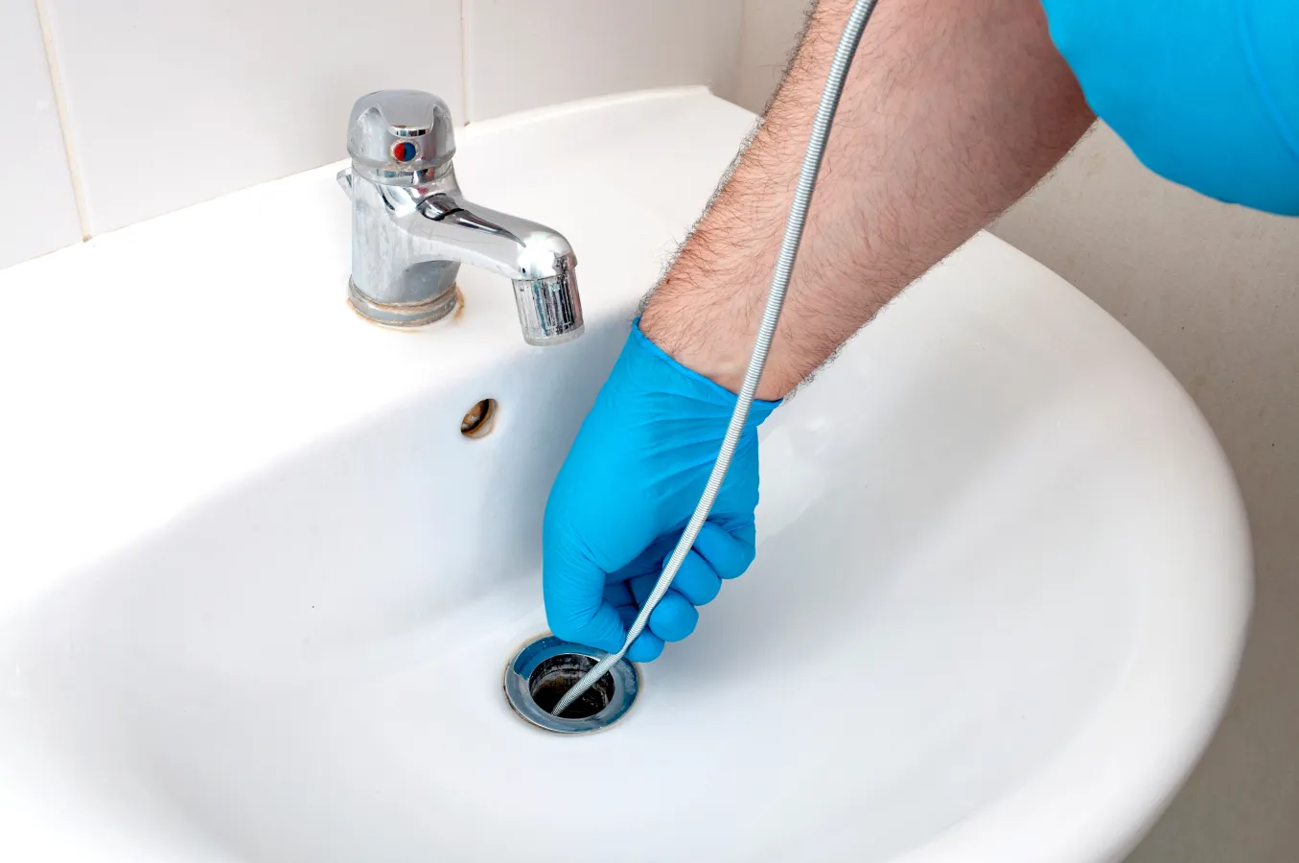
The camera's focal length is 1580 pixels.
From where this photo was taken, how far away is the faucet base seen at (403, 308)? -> ~74.8 centimetres
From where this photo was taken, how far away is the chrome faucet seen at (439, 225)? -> ~69.9 centimetres
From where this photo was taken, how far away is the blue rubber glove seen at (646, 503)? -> ~77.4 centimetres
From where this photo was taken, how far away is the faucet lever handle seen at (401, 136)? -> ~67.8 centimetres
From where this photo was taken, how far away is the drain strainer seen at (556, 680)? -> ~81.3 centimetres
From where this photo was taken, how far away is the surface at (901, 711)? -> ~74.4 centimetres
